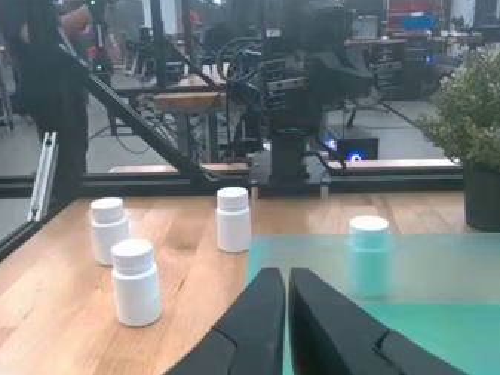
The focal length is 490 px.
[INFO] the bottle @ (137,291) left-right offset from the gripper axis: 9.7 cm left
[INFO] fingertip advance needed to reach the bottle @ (137,291): 27.3 cm
[INFO] the cap @ (232,194) approach depth from the gripper tips: 42.8 cm
[INFO] the cap @ (232,194) sideways distance from gripper: 1.7 cm left
